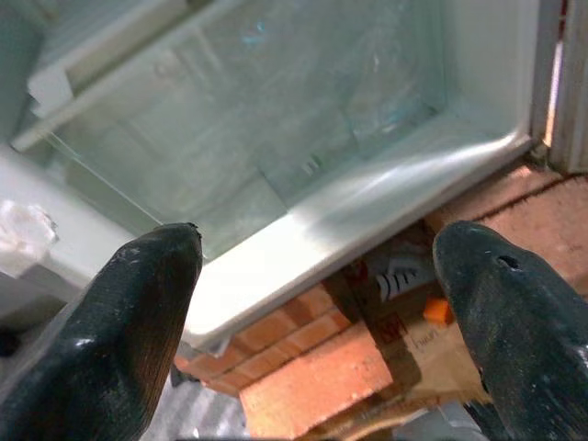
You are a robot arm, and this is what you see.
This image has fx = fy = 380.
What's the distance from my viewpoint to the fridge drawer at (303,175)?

43.2cm

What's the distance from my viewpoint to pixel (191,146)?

36.2cm

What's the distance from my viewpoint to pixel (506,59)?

33.7cm

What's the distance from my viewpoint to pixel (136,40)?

28.2cm

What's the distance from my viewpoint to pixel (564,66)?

29.5cm

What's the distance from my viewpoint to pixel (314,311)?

47.1cm

